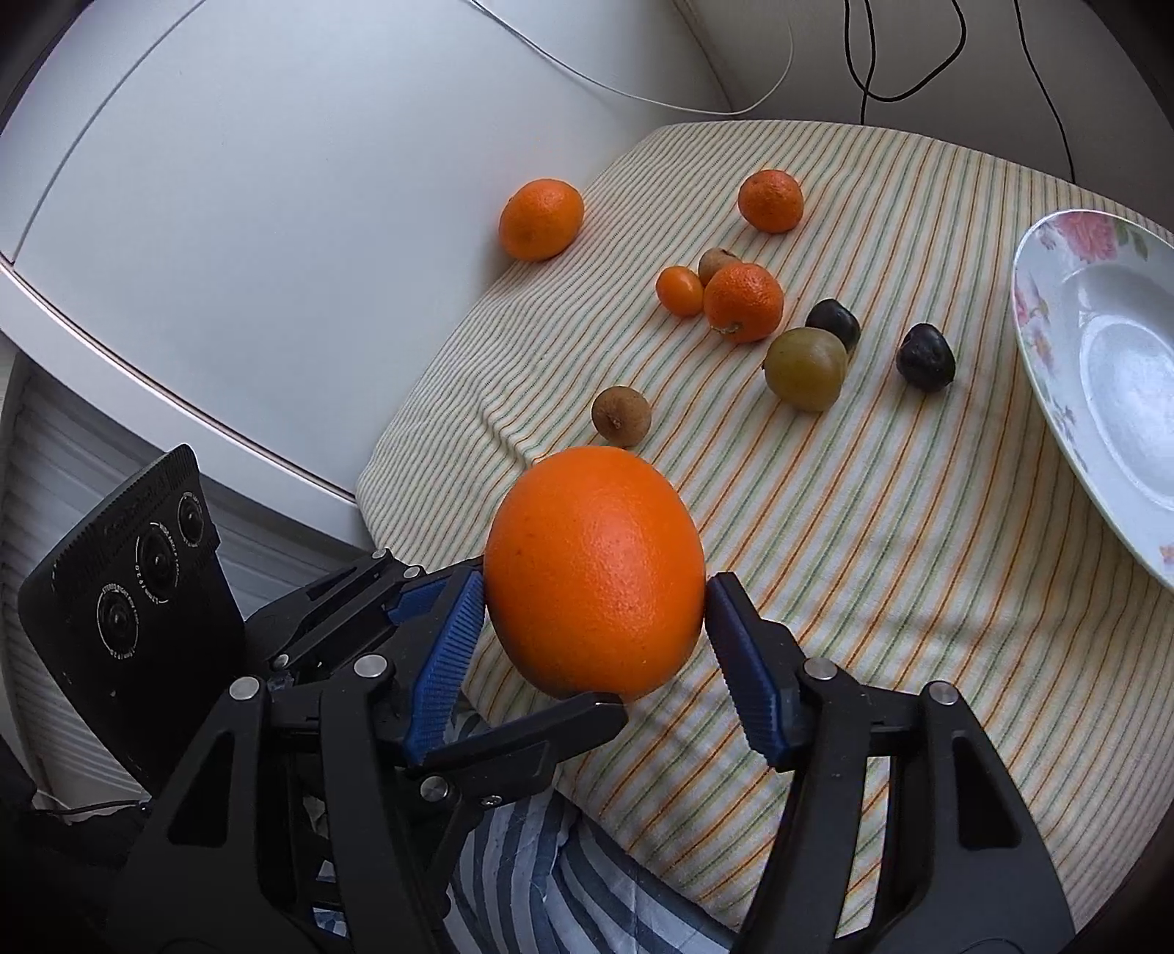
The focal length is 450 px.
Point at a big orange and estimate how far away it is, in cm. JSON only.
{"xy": [595, 573], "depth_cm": 9.8}
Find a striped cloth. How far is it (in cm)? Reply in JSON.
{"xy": [918, 573], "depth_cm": 11.5}
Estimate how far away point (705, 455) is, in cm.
18.0
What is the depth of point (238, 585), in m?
0.304
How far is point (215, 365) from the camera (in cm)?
24.2
